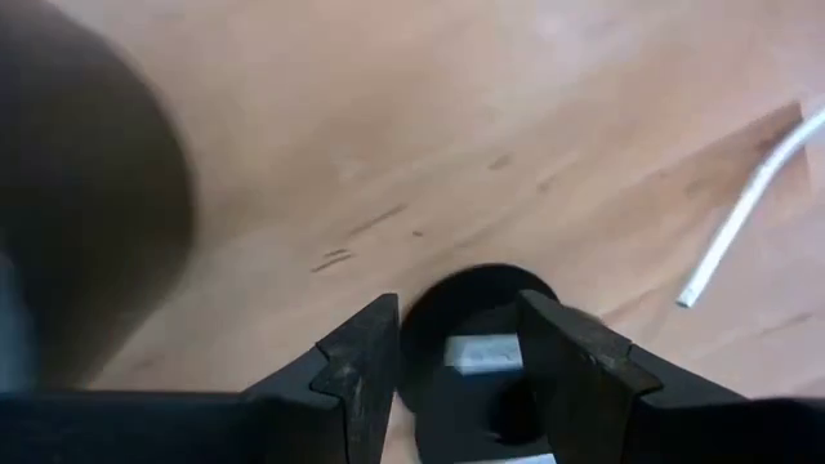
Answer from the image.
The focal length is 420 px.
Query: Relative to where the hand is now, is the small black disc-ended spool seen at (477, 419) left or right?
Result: Right.
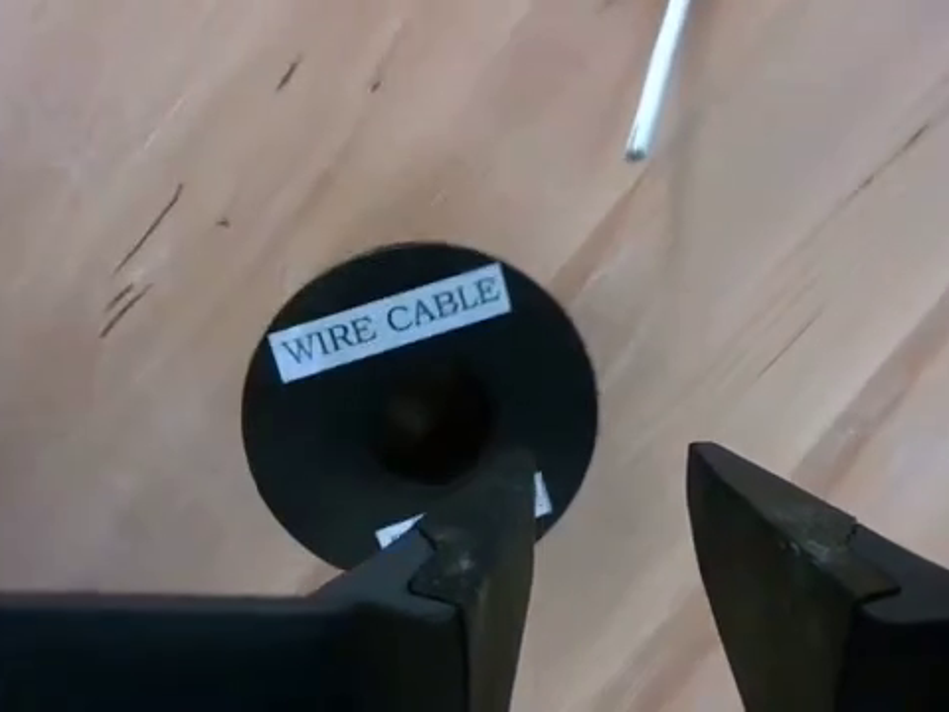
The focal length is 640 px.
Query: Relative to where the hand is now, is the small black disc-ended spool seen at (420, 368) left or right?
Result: Left.
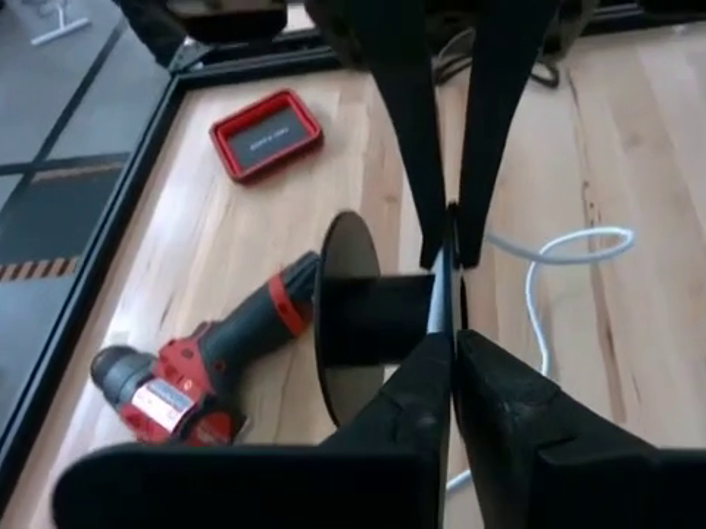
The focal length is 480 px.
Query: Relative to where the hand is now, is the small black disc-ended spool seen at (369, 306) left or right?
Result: Left.
